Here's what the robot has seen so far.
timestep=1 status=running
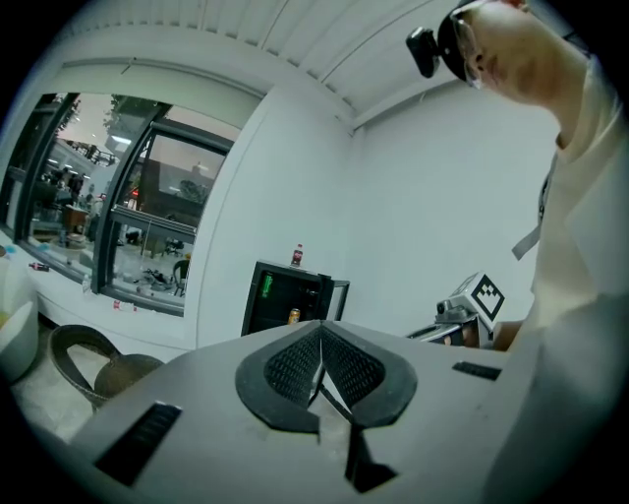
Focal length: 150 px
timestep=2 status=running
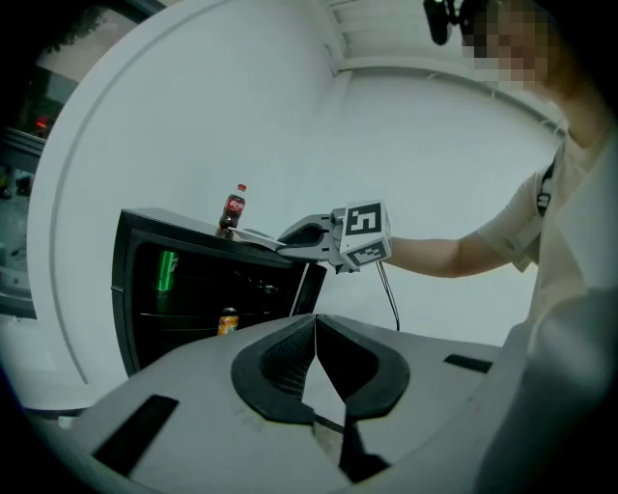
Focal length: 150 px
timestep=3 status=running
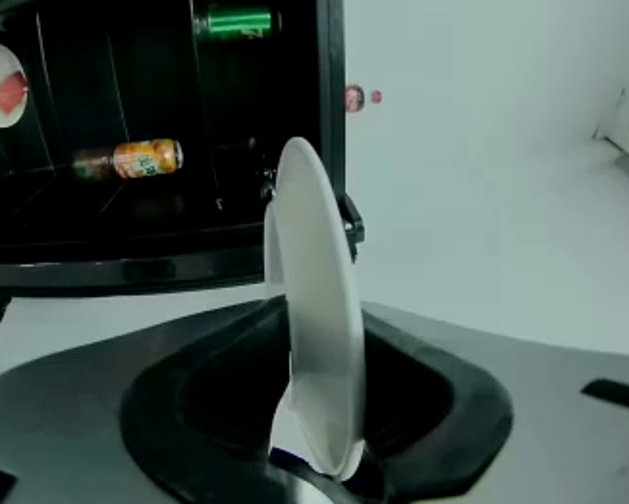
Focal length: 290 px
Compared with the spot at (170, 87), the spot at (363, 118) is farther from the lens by 12.3 inches.
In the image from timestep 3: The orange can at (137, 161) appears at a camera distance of 17.2 inches.
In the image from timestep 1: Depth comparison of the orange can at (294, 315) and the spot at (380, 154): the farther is the spot at (380, 154).
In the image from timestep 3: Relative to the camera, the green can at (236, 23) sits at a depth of 12.9 inches.
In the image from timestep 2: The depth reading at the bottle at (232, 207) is 16.7 inches.
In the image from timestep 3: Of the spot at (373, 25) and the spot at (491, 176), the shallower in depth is the spot at (373, 25).
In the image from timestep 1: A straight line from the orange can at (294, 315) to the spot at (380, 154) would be 59.0 inches long.
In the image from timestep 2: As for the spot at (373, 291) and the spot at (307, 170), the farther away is the spot at (307, 170).
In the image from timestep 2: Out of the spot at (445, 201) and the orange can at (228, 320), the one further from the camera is the spot at (445, 201).
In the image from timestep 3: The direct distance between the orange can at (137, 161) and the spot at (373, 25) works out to 24.2 inches.
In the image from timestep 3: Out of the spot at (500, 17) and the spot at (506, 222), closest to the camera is the spot at (500, 17).
